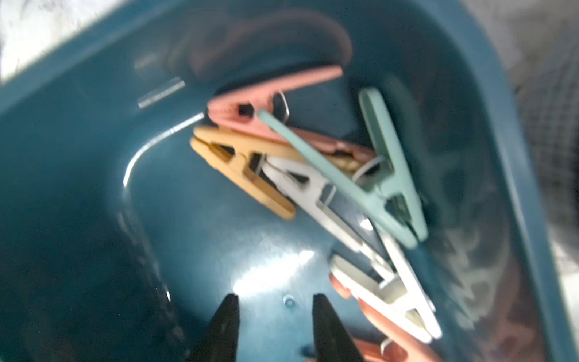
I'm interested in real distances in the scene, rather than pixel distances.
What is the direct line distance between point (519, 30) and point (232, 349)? 16.4 centimeters.
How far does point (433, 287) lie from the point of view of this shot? 12.1 centimeters.
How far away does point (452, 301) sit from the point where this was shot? 11.5 centimeters.
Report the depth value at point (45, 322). 9.0 centimeters.
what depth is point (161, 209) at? 12.9 centimeters.
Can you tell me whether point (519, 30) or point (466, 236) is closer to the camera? Point (466, 236).
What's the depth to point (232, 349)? 8.6 centimeters.
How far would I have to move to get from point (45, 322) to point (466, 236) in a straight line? 15.6 centimeters.
